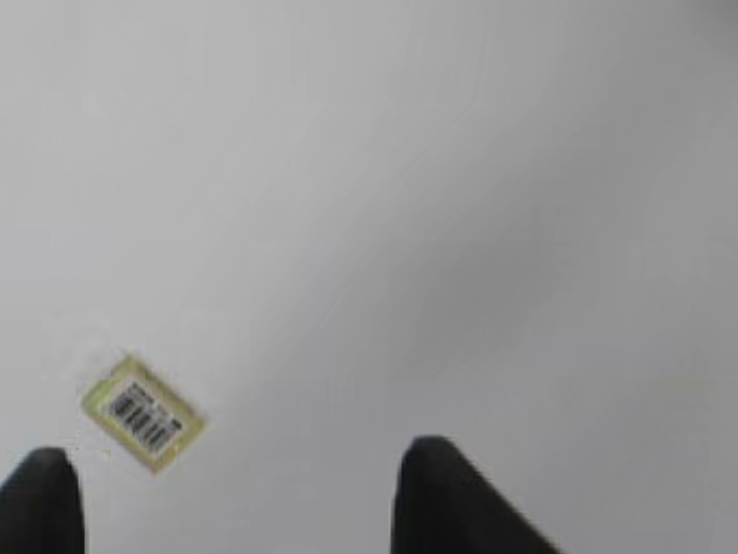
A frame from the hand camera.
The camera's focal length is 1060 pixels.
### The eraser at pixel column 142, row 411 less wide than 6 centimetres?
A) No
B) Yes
B

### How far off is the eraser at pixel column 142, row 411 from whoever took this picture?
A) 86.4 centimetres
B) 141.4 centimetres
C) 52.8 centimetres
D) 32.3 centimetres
D

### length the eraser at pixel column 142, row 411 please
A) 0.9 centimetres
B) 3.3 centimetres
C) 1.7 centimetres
B

